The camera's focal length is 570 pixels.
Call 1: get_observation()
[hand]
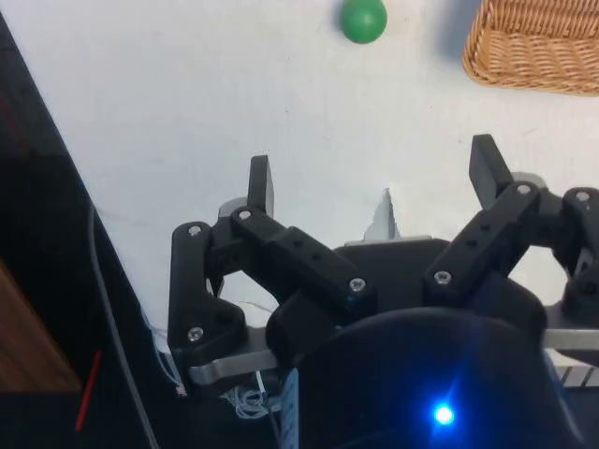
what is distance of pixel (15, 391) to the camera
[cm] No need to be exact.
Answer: about 114 cm
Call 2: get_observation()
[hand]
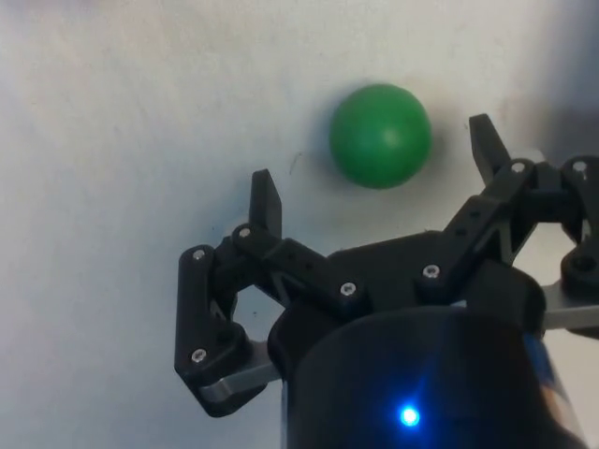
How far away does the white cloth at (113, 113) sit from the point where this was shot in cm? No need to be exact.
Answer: about 26 cm
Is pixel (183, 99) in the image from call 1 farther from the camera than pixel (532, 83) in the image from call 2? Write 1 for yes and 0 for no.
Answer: 1
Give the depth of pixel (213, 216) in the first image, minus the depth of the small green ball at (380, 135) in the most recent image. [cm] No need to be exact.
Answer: 52 cm
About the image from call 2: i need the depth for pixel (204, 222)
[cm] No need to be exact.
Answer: about 29 cm
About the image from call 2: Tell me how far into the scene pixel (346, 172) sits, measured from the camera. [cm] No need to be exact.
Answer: about 25 cm
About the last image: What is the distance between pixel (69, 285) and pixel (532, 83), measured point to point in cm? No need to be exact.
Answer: about 26 cm
